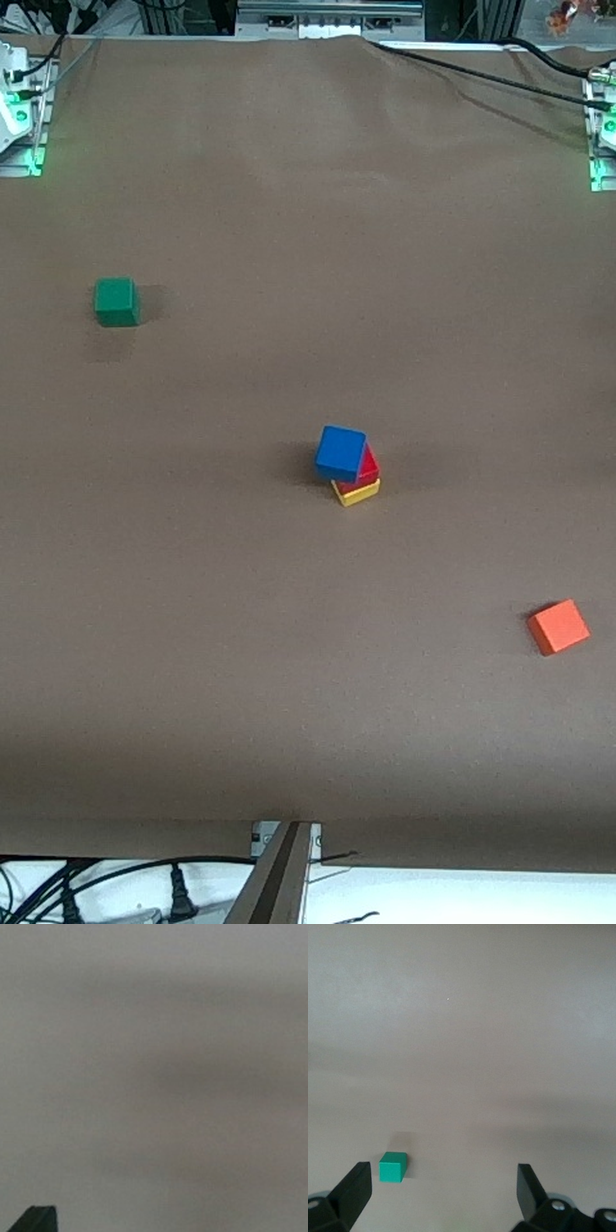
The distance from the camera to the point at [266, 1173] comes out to 24.9 inches.
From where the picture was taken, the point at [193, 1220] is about 26.4 inches away.
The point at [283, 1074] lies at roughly 23.1 inches from the camera.
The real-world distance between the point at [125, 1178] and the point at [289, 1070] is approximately 9.1 inches.
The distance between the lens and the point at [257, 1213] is 25.7 inches.
